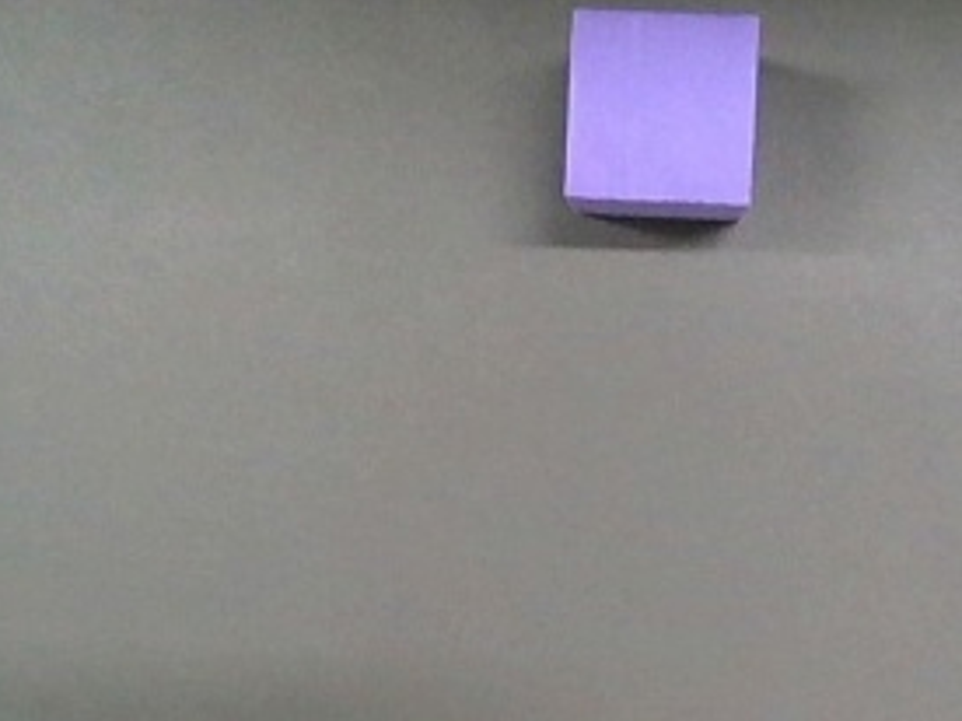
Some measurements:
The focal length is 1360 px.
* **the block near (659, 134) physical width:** 6.1 centimetres
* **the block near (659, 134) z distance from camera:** 44.4 centimetres
